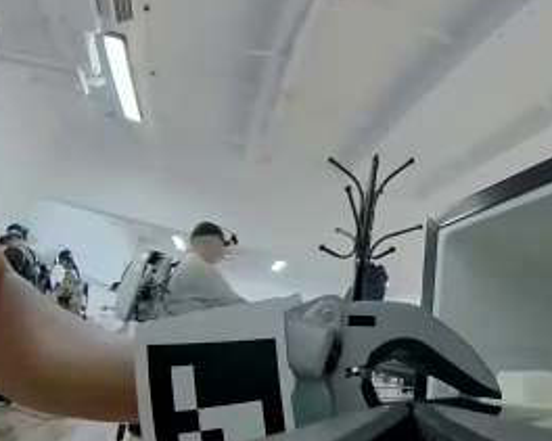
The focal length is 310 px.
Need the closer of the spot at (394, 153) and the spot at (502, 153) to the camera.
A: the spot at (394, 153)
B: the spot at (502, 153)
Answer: B
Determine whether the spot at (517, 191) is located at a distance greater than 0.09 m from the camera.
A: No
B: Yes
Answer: B
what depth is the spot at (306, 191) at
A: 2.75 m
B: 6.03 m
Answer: B
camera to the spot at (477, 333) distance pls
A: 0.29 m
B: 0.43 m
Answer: A
